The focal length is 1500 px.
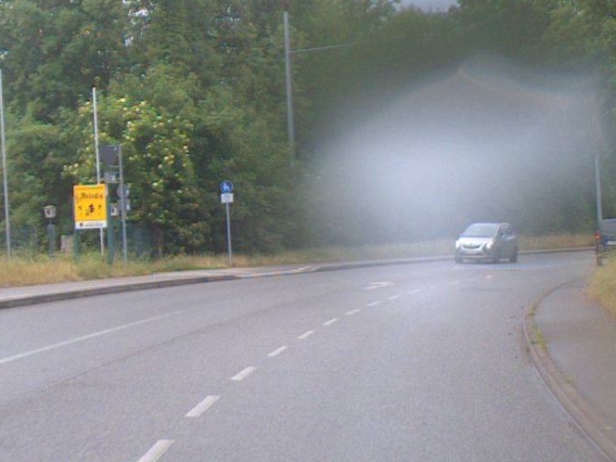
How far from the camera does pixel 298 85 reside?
73048mm

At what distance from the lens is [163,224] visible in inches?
2117

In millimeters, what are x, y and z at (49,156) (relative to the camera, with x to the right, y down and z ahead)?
(-9441, -2588, 54573)

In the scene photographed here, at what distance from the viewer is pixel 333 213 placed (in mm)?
66495

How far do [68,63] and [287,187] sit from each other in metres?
12.9

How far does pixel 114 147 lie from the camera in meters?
43.5

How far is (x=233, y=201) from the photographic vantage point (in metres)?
52.1

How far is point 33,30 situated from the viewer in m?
66.5

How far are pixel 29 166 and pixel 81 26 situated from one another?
1429cm

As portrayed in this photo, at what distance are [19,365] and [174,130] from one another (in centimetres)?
3803

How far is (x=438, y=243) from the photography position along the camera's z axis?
75574 mm

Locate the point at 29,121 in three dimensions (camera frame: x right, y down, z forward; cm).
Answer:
(-1138, -422, 6098)

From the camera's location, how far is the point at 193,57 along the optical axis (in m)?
64.4

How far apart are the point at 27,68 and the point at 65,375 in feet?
179

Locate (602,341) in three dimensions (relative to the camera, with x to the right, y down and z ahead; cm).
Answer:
(356, 127, 1817)

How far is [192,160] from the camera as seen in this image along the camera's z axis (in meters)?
55.2
